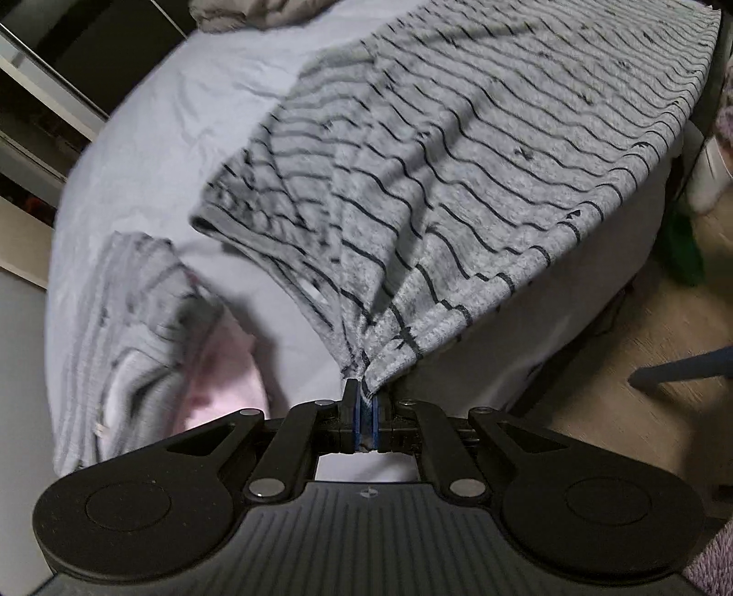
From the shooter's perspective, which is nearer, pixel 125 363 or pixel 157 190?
pixel 125 363

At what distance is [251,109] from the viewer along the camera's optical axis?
0.422m

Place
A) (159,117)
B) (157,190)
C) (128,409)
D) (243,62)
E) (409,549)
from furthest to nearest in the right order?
(159,117), (243,62), (157,190), (128,409), (409,549)

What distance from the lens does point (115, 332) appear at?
222mm

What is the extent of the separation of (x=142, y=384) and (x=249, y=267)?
15.3 cm

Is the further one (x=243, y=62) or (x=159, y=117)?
(x=159, y=117)

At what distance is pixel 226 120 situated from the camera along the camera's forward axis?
0.440 m

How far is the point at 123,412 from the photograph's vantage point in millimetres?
185

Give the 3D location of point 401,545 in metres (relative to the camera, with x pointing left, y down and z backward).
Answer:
(-0.005, 0.039, -0.045)

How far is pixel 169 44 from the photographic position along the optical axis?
1.370m

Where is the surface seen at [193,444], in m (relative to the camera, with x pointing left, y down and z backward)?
(0.046, 0.035, -0.074)

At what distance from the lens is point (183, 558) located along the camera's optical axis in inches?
1.42

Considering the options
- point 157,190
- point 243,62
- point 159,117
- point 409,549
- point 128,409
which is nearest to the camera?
point 409,549

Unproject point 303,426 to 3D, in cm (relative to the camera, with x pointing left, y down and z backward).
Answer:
(1.8, 3.2, -8.7)

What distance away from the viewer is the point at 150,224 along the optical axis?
41.4 centimetres

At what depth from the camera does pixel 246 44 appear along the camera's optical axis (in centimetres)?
58.7

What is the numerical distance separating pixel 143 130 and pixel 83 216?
265 mm

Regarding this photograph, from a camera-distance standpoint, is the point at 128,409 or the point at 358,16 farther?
the point at 358,16

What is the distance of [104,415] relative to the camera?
0.199 m

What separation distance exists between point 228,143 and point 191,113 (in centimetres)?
23.9

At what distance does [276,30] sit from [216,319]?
0.724 m

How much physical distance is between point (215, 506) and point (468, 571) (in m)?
0.045

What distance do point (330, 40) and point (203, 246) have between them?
0.414 m
